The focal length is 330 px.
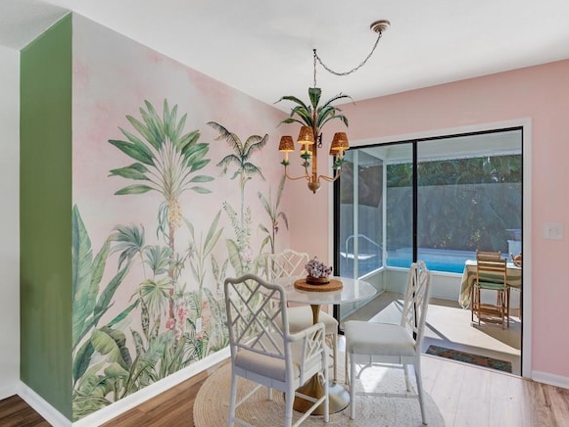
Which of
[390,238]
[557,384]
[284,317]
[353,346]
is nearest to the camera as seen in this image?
[284,317]

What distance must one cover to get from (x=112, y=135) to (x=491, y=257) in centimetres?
337

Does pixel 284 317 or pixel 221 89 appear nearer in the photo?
pixel 284 317

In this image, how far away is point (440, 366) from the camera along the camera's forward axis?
9.79 feet

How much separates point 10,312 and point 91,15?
219cm

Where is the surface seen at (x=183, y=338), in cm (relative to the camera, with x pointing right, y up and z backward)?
(-83, -103, -270)

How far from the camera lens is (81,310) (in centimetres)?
202

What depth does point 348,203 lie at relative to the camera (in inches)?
155

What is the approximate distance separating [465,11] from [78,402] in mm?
3374

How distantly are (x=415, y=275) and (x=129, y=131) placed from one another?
7.86 ft

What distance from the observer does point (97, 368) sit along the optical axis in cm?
209

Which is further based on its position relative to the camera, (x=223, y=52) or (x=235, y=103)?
(x=235, y=103)

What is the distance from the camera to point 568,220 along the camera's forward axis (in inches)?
106

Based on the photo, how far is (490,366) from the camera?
2979 millimetres

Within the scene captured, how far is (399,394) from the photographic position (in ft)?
7.77

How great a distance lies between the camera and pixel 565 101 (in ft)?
8.89

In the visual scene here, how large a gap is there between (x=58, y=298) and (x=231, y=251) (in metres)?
1.49

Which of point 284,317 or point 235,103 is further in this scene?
point 235,103

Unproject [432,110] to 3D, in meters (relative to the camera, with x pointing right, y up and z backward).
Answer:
(1.43, 1.00, -3.26)

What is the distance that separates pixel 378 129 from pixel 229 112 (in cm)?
158

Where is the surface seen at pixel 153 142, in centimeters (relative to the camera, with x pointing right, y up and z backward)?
(-98, 53, -244)

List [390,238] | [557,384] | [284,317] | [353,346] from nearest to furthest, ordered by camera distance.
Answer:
[284,317] < [353,346] < [557,384] < [390,238]

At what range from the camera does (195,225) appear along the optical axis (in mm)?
2815
